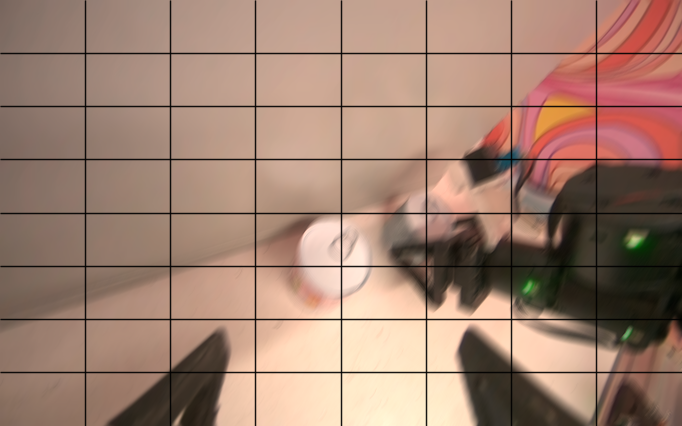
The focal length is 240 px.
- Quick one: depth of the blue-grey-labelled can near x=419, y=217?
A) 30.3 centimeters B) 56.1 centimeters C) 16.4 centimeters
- A
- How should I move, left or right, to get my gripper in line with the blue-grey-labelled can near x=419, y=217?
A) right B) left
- A
